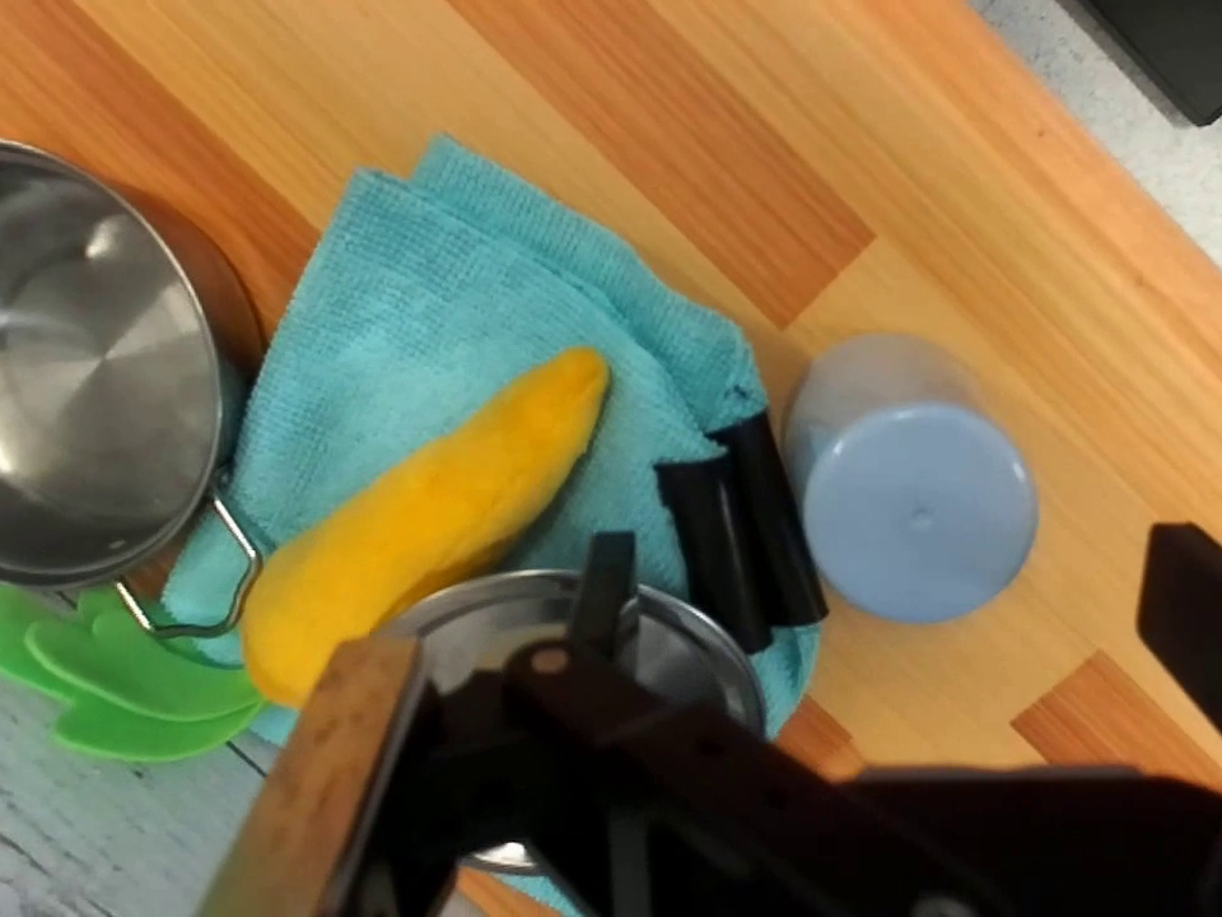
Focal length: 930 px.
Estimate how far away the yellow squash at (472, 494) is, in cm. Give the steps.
True span ≈ 9.1 cm
Edge pixels: (245, 660), (601, 400)
Span in the image = √((601 − 245)² + (660 − 400)²) = 441 px
Depth = focal length × true span ÷ span in the image = 930 × 9.1 ÷ 441 = 19.2 cm
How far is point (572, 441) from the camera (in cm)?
19.3
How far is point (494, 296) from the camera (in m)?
0.211
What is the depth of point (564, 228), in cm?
21.0
